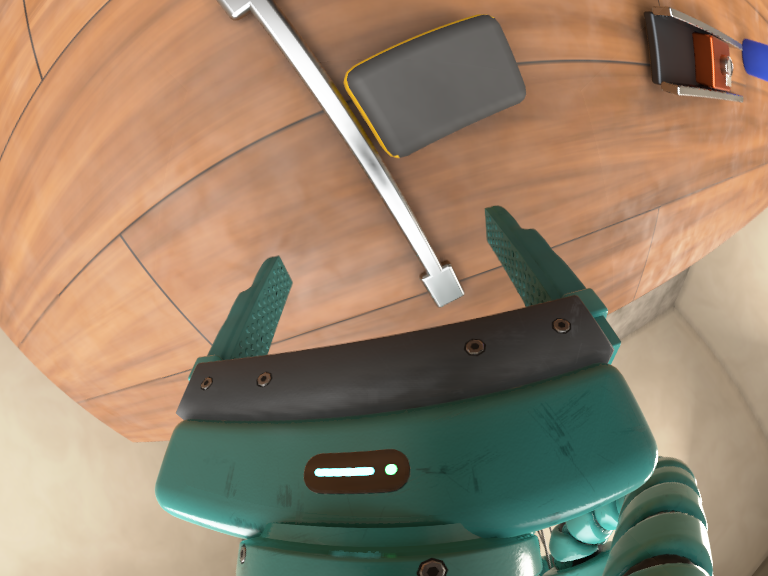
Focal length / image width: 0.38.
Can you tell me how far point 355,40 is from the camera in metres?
0.106

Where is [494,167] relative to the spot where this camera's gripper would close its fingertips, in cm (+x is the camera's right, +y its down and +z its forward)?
(6.9, -5.2, 0.8)

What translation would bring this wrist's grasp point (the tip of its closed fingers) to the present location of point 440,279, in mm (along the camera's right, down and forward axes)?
(40, 16, 46)

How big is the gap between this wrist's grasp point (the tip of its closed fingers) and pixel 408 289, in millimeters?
65

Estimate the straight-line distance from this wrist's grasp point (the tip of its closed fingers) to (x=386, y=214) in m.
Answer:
0.030

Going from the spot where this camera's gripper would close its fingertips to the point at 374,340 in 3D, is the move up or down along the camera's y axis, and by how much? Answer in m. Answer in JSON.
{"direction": "down", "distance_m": 0.034}

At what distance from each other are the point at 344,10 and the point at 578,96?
0.150m

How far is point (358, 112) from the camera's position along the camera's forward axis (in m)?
0.131

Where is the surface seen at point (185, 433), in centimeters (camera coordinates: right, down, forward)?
(-5.0, 3.6, 5.5)

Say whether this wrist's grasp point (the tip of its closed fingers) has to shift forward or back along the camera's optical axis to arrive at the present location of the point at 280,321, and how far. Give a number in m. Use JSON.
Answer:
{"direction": "forward", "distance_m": 0.060}

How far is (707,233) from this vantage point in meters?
0.230

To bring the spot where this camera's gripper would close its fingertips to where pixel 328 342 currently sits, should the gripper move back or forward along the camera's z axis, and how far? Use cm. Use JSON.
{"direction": "forward", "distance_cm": 8.1}

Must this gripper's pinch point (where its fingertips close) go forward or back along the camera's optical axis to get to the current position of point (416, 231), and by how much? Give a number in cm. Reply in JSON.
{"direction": "forward", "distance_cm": 2.1}

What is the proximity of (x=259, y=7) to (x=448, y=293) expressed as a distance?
0.692 feet

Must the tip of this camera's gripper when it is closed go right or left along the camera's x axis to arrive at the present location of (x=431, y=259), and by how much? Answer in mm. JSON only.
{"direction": "right", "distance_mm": 32}

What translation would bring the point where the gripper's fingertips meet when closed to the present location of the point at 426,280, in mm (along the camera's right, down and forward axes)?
(30, 17, 45)

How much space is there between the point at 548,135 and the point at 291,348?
248mm

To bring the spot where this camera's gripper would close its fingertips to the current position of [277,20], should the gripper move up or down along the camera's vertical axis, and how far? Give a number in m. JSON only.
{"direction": "up", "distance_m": 0.101}

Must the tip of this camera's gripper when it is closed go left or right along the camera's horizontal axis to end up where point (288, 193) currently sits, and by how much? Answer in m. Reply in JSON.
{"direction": "left", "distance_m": 0.053}

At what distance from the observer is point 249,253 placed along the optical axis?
172 mm
